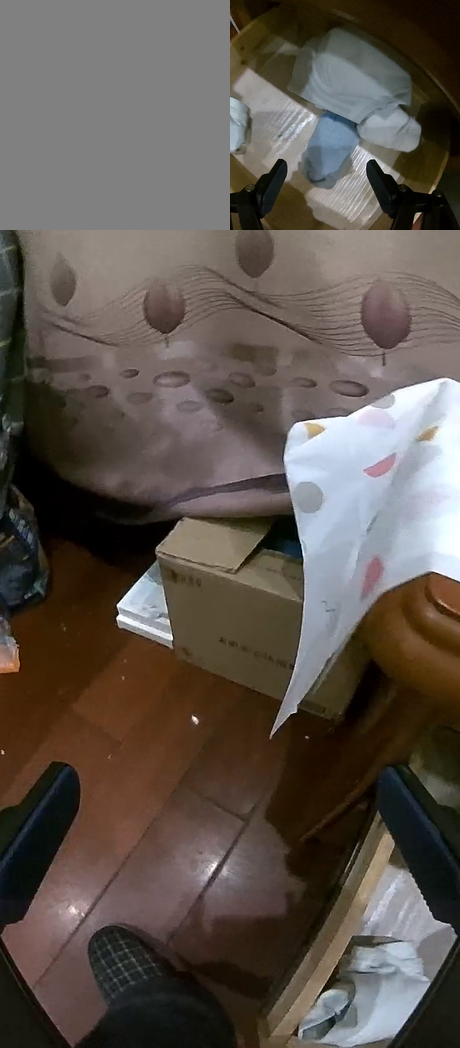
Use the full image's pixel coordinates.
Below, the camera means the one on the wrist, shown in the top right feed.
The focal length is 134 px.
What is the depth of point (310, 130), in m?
0.19
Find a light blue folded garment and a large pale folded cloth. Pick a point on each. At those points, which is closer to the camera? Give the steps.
Light blue folded garment: at (331, 146), depth ≈ 16.4 cm
Large pale folded cloth: at (350, 78), depth ≈ 13.9 cm
Comparison: 13.9 < 16.4
Closer to the camera: large pale folded cloth
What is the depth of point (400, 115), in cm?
13.1
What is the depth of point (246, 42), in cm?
15.5
